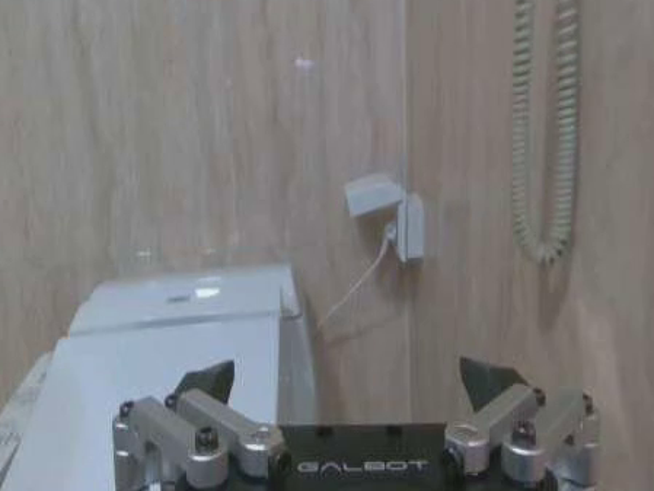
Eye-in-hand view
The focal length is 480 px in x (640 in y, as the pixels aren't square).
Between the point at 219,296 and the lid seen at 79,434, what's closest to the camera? The lid seen at 79,434.
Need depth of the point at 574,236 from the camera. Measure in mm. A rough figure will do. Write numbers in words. Four hundred millimetres.
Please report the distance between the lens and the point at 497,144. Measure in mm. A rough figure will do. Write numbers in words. Five hundred fifty-seven millimetres.
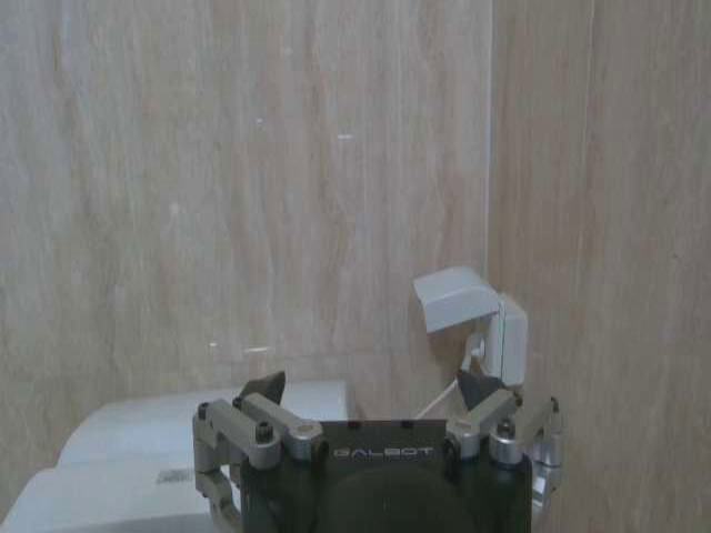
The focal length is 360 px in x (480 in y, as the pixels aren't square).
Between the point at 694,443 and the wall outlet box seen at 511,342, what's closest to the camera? The point at 694,443.
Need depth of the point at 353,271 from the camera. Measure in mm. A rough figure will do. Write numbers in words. Six hundred thirty millimetres.
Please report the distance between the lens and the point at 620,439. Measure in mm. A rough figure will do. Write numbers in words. Three hundred thirty-six millimetres.
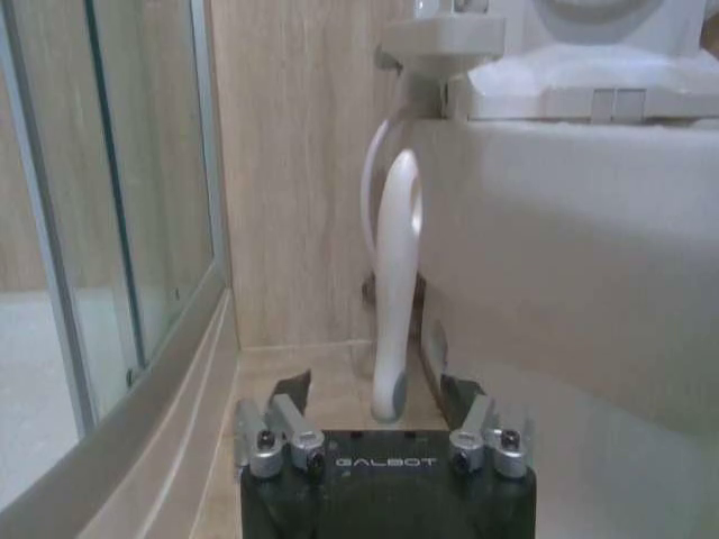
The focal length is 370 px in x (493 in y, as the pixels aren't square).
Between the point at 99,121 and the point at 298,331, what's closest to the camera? The point at 99,121.
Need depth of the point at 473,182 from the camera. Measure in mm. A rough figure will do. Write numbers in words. Four hundred thirteen millimetres.
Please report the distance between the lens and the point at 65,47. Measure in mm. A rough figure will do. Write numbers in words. Three hundred twenty-nine millimetres.
